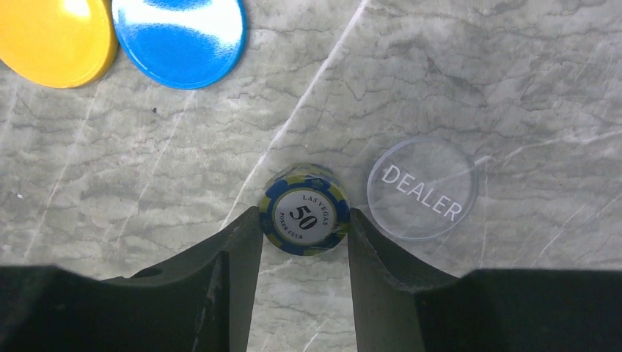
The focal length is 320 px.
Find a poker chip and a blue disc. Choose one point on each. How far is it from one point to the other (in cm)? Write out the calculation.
Poker chip: at (303, 205), depth ≈ 13.6 cm
Blue disc: at (182, 36), depth ≈ 12.2 cm
Difference across the image ≈ 8.1 cm
Depth difference = 13.6 - 12.2 = 1.4 cm
Total distance = √(difference across the image² + depth difference²) = √(8.1² + 1.4²) = 8.2 cm
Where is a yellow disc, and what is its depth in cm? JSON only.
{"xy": [59, 44], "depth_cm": 12.3}
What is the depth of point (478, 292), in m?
0.035
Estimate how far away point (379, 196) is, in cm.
15.0
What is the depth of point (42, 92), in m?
0.134
